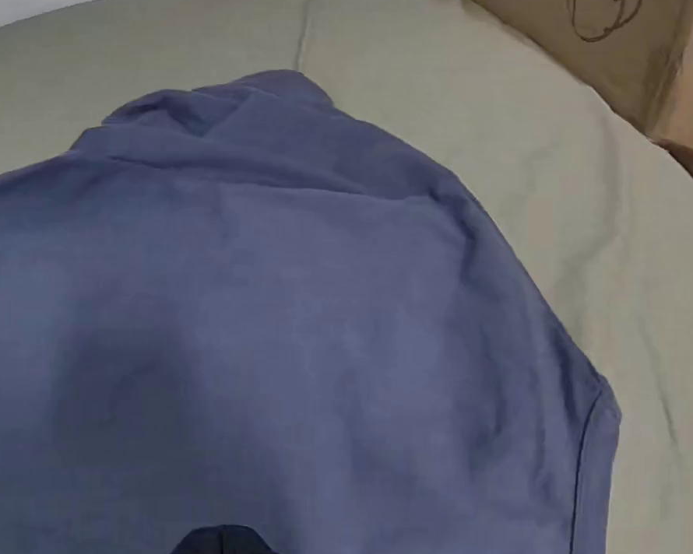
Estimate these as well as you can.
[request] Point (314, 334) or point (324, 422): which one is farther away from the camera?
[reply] It would be point (314, 334).
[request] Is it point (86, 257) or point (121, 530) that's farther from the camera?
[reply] point (86, 257)
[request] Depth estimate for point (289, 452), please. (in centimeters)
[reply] It's 14.8 cm away.
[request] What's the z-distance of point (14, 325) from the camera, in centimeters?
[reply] Looks like 16.3 cm.
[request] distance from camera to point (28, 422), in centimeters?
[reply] Looks like 13.7 cm.
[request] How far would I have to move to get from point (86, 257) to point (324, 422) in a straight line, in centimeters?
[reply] I get 13.9 cm.
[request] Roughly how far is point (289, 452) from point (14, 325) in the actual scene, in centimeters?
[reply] The distance is about 14.1 cm.
